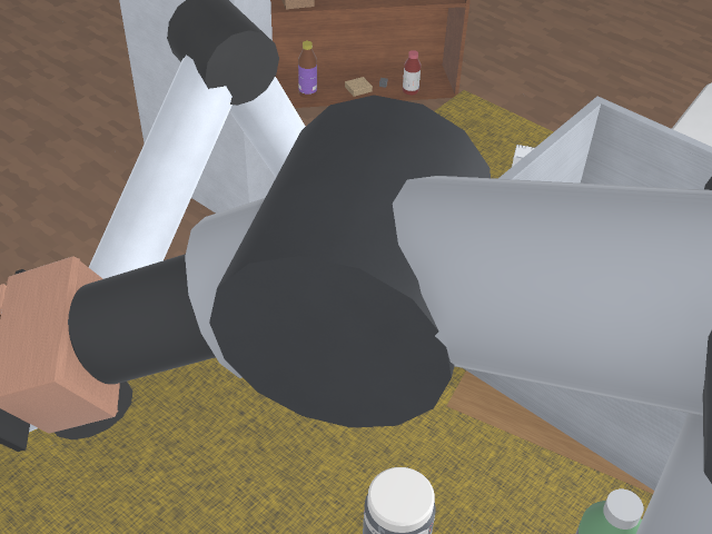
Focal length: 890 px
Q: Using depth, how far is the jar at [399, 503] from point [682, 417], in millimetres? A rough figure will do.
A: 276 mm
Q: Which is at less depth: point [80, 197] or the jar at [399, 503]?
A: the jar at [399, 503]
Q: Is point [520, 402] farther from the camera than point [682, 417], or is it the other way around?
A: point [520, 402]
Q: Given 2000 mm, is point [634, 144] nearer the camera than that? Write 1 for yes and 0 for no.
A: 1
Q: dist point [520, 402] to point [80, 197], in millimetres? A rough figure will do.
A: 1790 mm
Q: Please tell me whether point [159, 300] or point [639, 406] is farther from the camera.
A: point [639, 406]
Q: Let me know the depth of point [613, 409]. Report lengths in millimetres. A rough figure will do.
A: 865 mm
